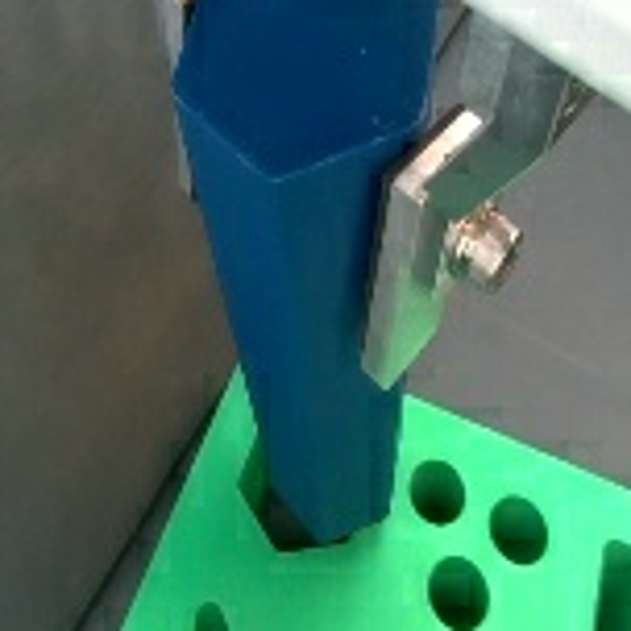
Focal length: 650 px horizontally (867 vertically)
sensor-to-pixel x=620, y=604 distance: 25.9 cm
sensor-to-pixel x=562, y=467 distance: 26.4 cm
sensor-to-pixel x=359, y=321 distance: 15.9 cm
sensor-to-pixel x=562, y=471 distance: 26.3 cm
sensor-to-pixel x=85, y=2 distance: 30.0 cm
